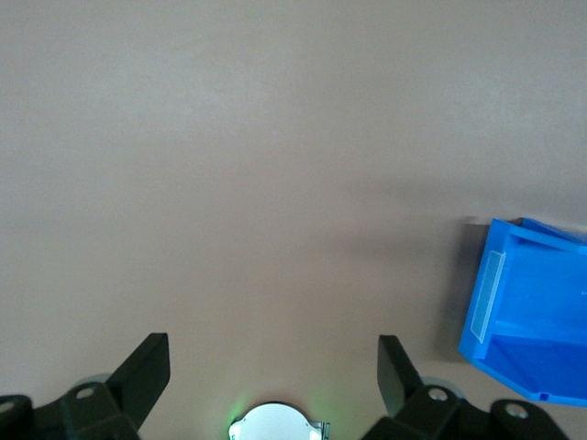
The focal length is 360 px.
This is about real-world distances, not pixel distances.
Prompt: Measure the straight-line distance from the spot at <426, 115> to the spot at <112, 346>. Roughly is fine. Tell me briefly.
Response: Just about 0.70 m.

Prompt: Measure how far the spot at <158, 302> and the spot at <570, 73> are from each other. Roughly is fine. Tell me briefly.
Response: approx 0.77 m

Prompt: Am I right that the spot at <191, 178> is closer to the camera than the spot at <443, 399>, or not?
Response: no

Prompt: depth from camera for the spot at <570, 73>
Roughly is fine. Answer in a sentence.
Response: I'd say 0.53 m.

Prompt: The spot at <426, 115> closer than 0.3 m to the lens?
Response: no

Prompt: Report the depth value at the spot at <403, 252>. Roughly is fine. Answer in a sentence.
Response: I'd say 0.61 m.

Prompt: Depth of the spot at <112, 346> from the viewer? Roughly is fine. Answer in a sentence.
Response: Its depth is about 0.68 m.

